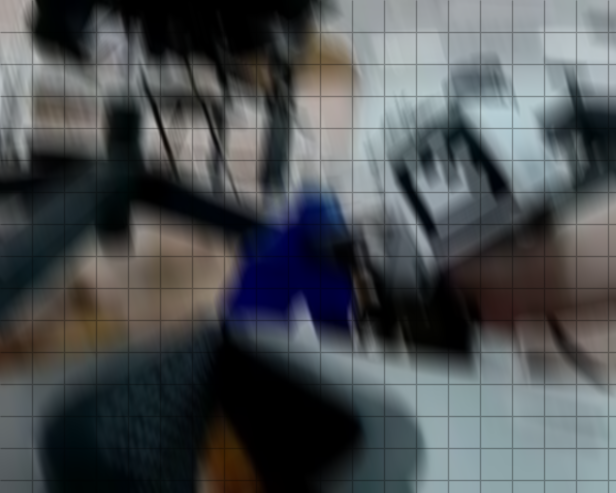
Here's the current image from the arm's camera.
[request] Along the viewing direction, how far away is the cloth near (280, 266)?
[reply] 296 mm
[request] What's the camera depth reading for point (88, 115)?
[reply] 2087 mm
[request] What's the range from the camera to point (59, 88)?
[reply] 1722 mm
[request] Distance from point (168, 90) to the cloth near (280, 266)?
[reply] 977 mm
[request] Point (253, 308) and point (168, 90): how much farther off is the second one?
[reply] 645 mm
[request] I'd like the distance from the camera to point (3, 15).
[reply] 1165 mm
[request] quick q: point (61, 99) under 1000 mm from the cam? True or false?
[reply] false
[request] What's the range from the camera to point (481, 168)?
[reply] 152 mm
